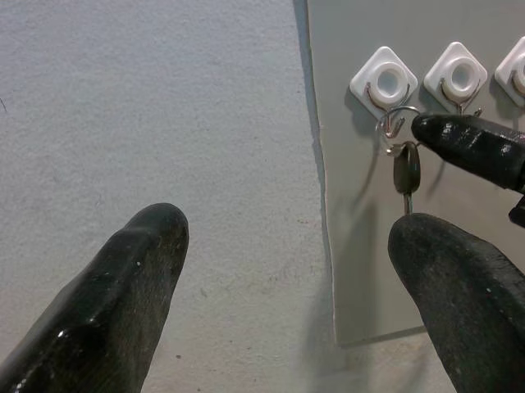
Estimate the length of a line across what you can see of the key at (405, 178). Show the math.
Actual span ~ 1.9 cm
Endpoints: (394, 178), (420, 178)
Span in pixels = 420 - 394 = 26 px
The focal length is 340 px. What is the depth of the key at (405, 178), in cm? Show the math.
Distance = focal length * actual span / span in pixels = 340 * 1.9 / 26 = 24.8 cm
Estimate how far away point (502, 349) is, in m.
0.060
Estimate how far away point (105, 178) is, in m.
0.232
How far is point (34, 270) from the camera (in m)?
0.233
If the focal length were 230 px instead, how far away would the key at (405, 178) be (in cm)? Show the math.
Distance = focal length * actual span / span in pixels = 230 * 1.9 / 26 = 16.8 cm
